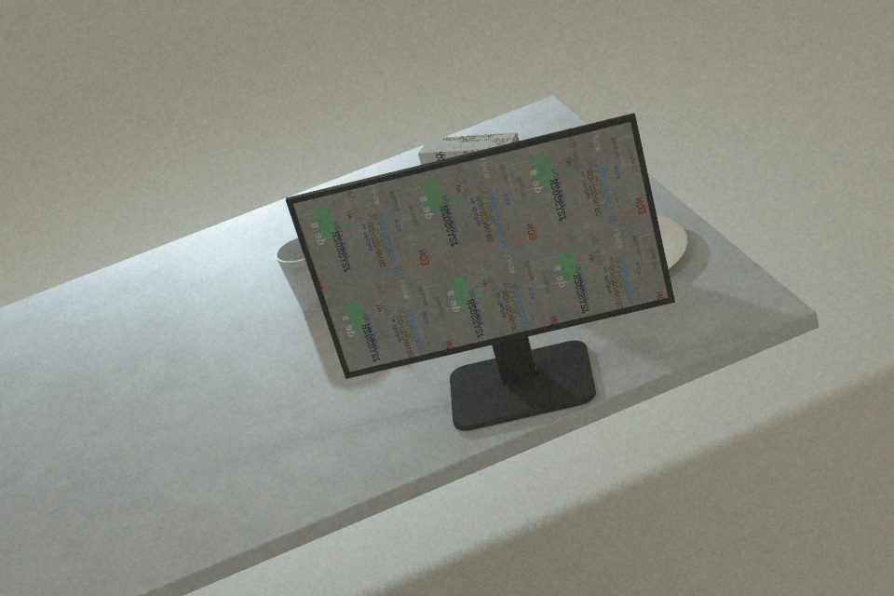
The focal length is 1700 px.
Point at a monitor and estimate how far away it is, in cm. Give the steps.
Pixel: (490, 264)
Endpoints: (328, 327), (662, 245)
Size in the image = sqrt((662 - 328)^2 + (327 - 245)^2) = 344 px
True size: about 51.0 cm
Distance from the camera = focal length * true size / size in the image = 1700 * 51.0 / 344 = 252.0 cm
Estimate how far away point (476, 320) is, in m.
2.546
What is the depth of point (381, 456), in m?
2.550
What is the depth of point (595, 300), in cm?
253.6
